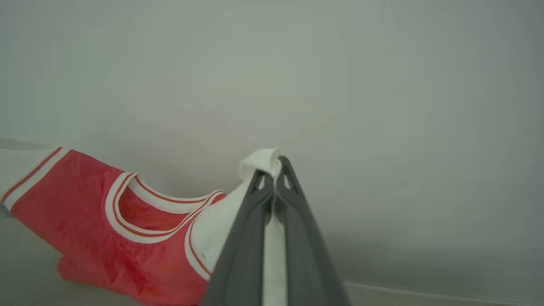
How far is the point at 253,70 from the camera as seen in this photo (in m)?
0.24

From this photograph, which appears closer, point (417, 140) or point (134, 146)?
point (417, 140)

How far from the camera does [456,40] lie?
193mm

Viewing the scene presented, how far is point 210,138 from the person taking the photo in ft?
1.00

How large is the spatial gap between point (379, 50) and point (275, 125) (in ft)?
0.46

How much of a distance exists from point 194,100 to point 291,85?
5.09 inches

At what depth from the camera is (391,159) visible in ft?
0.90

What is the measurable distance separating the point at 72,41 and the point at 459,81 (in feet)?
1.52

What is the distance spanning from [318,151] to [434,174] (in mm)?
161

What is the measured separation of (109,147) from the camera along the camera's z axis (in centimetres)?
34.9

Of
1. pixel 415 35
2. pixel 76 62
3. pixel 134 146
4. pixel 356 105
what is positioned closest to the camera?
pixel 415 35

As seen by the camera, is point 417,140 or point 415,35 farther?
point 417,140

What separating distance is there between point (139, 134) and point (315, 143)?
0.27m

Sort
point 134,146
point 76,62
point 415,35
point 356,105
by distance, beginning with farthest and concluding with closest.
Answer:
point 134,146 → point 76,62 → point 356,105 → point 415,35

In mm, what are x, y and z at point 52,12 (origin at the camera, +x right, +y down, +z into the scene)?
(-273, -172, 238)

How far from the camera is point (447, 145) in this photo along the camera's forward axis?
252 millimetres

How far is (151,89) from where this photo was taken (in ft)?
0.90

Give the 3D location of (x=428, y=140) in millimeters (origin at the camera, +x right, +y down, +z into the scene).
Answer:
(195, -12, 252)

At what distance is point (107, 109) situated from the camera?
0.30 m

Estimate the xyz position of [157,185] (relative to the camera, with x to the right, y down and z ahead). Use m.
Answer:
(-0.212, 0.067, 0.385)

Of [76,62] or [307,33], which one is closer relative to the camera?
[307,33]

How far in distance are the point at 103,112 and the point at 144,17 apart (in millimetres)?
168

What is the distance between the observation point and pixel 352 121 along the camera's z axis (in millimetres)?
255
